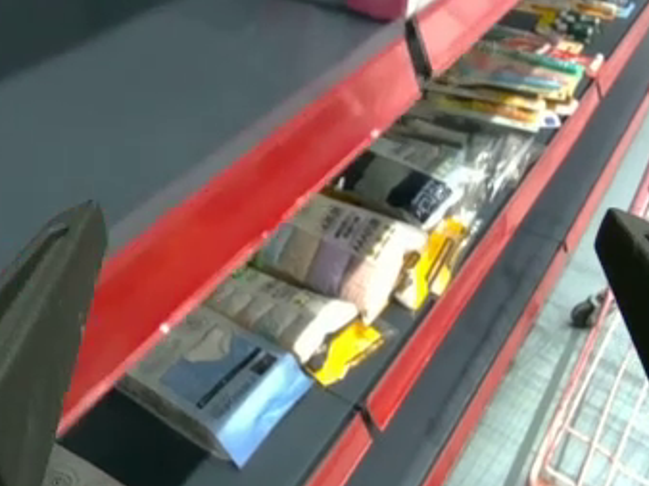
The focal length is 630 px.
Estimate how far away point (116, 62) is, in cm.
32.1
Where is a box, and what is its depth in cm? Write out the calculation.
Location: (217, 381)
Edge pixels: (179, 431), (253, 335)
Size in the image = √((253 - 179)² + (431 - 335)²) = 121 px
True size ≈ 11.7 cm
Depth = focal length · true size / size in the image = 630 · 11.7 / 121 = 60.9 cm
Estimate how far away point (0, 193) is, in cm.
24.0
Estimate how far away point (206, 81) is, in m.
0.300
